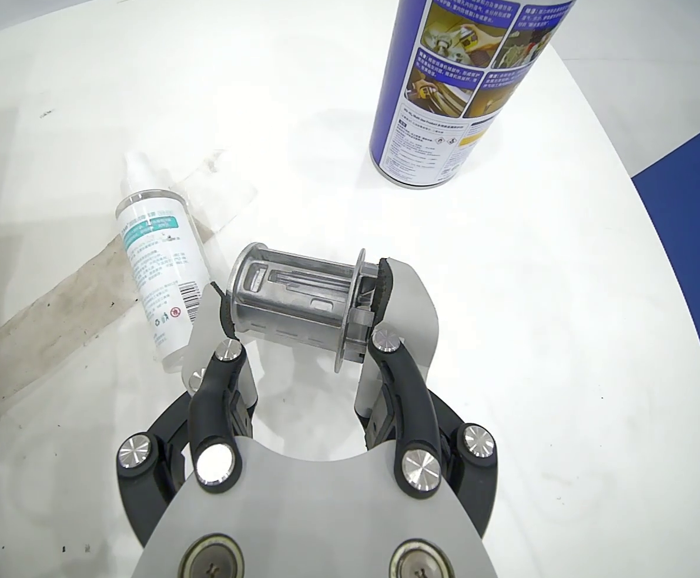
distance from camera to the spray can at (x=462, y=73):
4 inches
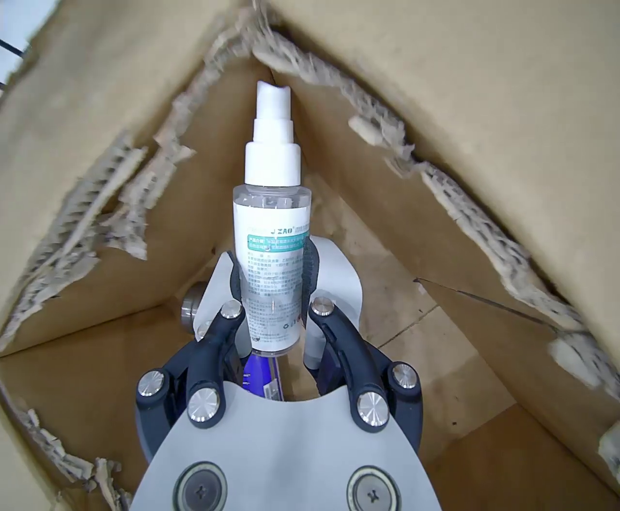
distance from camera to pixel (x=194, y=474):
2 inches
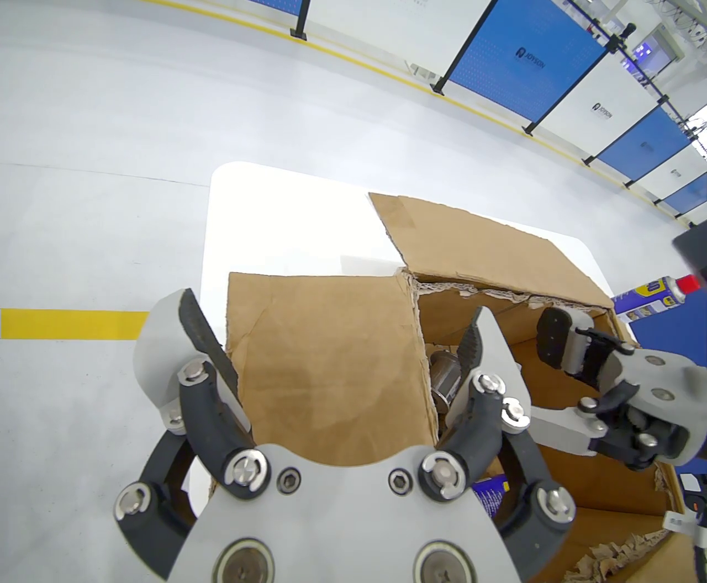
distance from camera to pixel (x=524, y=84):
100 inches
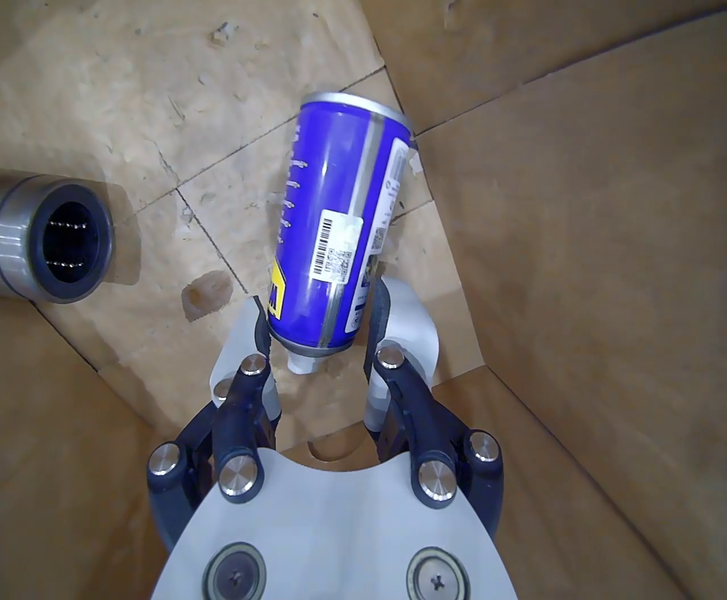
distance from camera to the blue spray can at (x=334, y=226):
4 inches
